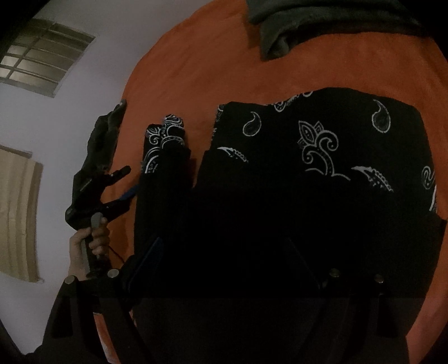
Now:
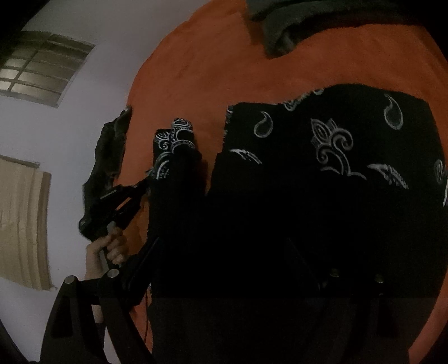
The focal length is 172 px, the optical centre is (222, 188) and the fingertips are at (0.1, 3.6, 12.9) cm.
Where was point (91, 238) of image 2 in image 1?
[76, 229]
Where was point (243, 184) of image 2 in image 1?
[228, 181]
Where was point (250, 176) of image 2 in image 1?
[235, 174]
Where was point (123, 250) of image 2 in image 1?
[104, 241]
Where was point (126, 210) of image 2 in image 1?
[116, 203]
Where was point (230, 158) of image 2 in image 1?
[217, 155]
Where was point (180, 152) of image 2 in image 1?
[170, 148]
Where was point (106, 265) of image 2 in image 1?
[86, 255]
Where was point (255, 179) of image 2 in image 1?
[240, 177]
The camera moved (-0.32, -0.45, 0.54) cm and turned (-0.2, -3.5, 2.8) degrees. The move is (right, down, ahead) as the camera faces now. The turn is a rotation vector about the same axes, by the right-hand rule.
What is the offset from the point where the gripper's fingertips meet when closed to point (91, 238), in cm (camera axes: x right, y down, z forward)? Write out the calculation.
Match in image 1: (76, 229)
Lens distortion: too large to triangulate
Estimated depth ≈ 23.0 cm
Right of the camera ≈ -23.1 cm
Down from the camera ≈ 9.0 cm
Offset = (right, down, depth) − fingertips = (-23.1, 9.0, 23.0) − (0.1, 3.6, 12.9) = (-23.2, 5.4, 10.1) cm
Between the fingers? no
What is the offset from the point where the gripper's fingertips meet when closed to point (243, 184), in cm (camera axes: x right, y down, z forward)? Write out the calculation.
Match in image 1: (228, 181)
Lens distortion: small
Corrected for the turn = (228, 181) rotated by (0.2, 3.5, -2.8) degrees = (238, 180)
Shift in x = 238 − 243 = -5 px, too small to triangulate
Estimated depth ≈ 15.1 cm
Right of the camera = (x − centre x) × depth ÷ focal length = (243 − 222) × 15.1 ÷ 172 = 1.8 cm
Down from the camera = (y − centre y) × depth ÷ focal length = (184 − 188) × 15.1 ÷ 172 = -0.4 cm
Offset = (right, down, depth) − fingertips = (1.8, -0.4, 15.1) − (0.1, 3.6, 12.9) = (1.7, -4.0, 2.2) cm
Between the fingers? no
